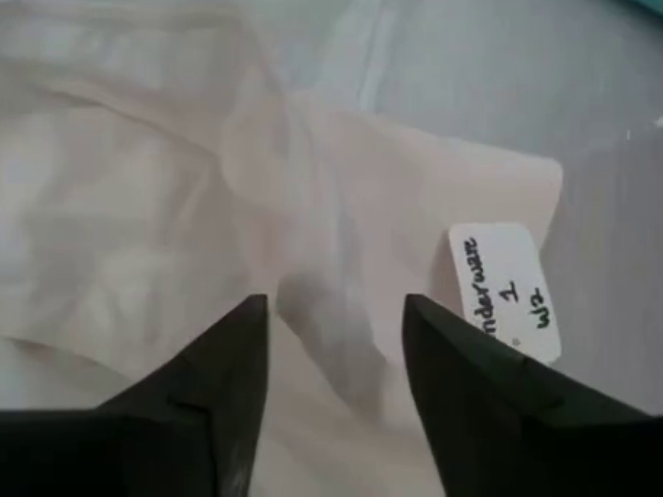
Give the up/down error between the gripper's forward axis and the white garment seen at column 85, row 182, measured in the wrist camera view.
up 20 mm
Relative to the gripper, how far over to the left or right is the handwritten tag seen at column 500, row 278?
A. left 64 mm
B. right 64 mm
B
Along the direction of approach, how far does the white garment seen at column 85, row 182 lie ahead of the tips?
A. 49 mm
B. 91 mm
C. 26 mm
A
